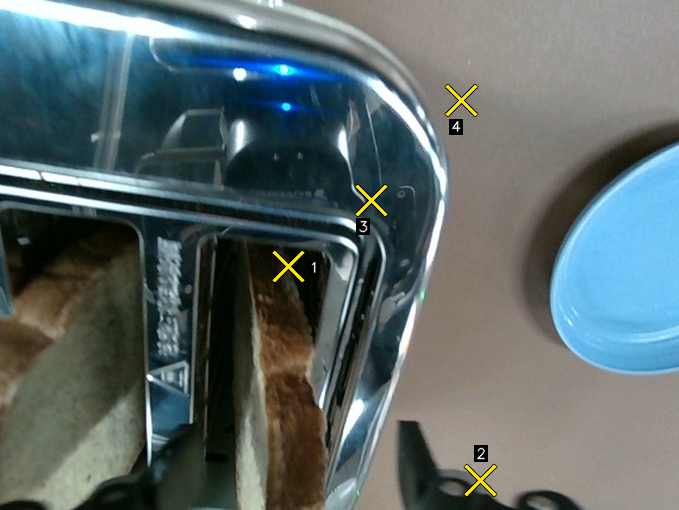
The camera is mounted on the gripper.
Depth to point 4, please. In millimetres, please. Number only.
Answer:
288
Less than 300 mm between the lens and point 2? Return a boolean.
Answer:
false
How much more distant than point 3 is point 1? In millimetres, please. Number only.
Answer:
36
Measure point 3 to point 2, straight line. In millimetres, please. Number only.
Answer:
455
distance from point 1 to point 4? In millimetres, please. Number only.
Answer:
189
